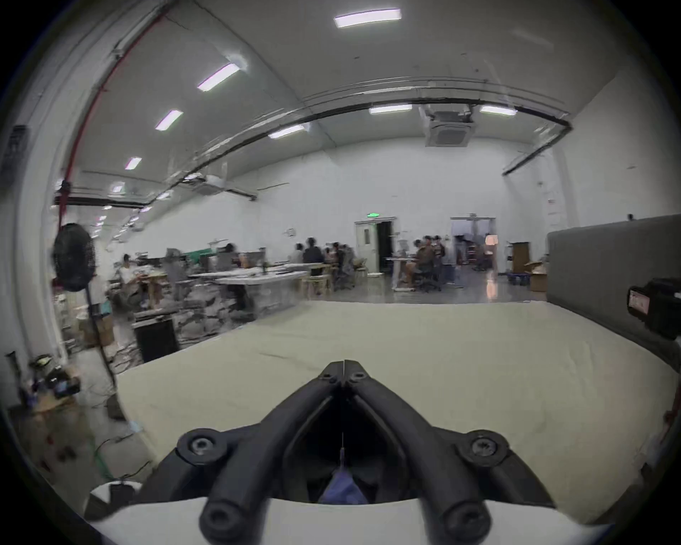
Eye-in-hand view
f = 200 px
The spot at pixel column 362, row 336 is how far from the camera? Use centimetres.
87.4 cm.
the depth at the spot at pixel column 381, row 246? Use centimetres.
722.8 cm.
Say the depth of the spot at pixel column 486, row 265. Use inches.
239.4 in.
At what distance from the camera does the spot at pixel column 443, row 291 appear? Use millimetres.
4321 mm.
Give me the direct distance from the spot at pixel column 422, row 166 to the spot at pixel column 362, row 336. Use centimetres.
748.2 cm.
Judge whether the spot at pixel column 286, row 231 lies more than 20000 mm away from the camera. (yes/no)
No.
